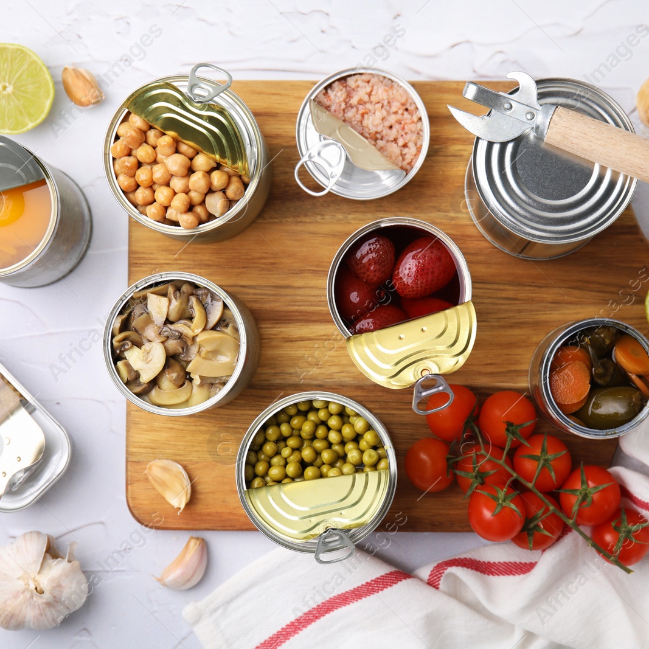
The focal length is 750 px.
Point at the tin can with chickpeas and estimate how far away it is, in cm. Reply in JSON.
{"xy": [188, 159], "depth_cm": 38.5}
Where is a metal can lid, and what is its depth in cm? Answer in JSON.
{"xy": [553, 175], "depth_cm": 37.7}
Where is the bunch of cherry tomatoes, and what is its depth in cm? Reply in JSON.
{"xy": [522, 478], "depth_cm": 37.6}
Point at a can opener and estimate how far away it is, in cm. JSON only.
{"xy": [590, 140], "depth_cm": 35.4}
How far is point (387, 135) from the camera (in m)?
0.399
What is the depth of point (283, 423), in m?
0.393
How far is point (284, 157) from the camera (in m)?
0.418
